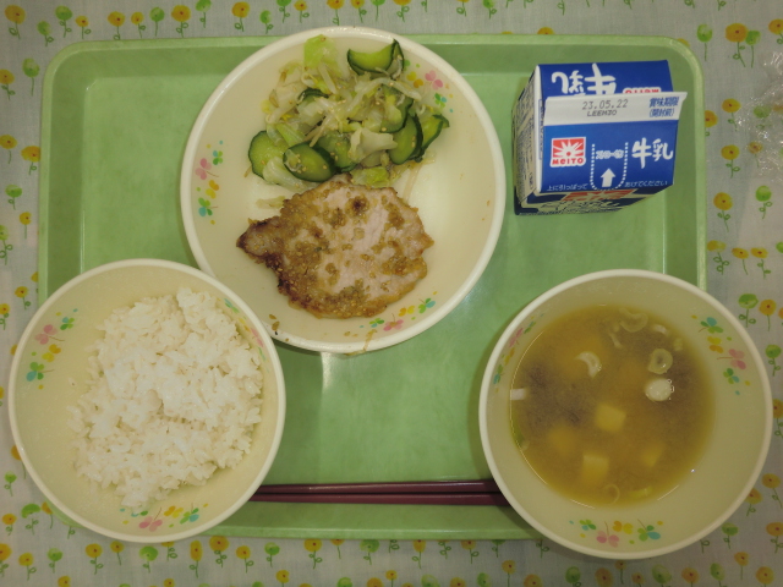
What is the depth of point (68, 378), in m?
0.274
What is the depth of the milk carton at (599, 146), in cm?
28.2
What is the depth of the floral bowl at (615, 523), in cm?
29.5
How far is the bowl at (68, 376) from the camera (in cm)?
30.2
